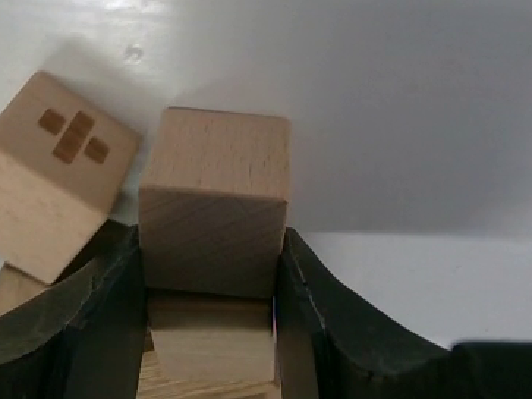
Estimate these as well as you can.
In a left-right flipped copy of this picture, which side would the plus-marked cube @ (41, 173) be on relative to the pale cube @ (213, 188), right or left?
[A] right
[B] left

A

The plus-marked cube @ (41, 173) should sit in the middle of the final image. Trimming is not allowed, only adding canvas: which side, right or left?
[A] right
[B] left

B

